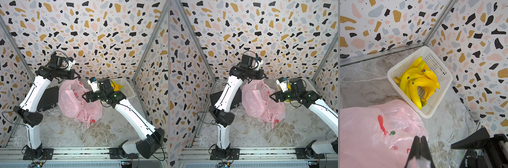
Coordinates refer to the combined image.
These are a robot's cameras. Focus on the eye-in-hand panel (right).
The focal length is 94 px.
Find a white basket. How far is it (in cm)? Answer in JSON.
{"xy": [433, 58], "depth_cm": 59.1}
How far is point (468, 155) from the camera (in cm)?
55.5
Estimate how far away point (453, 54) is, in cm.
67.3
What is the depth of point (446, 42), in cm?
67.1
